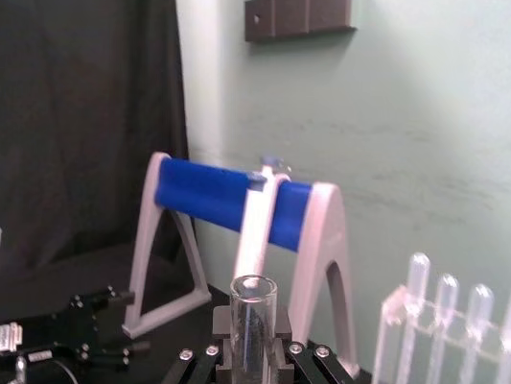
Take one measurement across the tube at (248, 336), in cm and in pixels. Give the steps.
Real size: about 1.6 cm
Endpoints: (230, 336), (274, 336)
Apparent size = 274 - 230 = 44 px
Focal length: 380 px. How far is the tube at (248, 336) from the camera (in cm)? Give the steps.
Depth = focal length * real size / apparent size = 380 * 1.6 / 44 = 13.8 cm
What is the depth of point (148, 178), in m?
0.563
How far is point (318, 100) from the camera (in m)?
0.805
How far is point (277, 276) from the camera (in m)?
1.009
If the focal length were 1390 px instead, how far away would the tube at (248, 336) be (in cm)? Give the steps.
Depth = focal length * real size / apparent size = 1390 * 1.6 / 44 = 50.5 cm
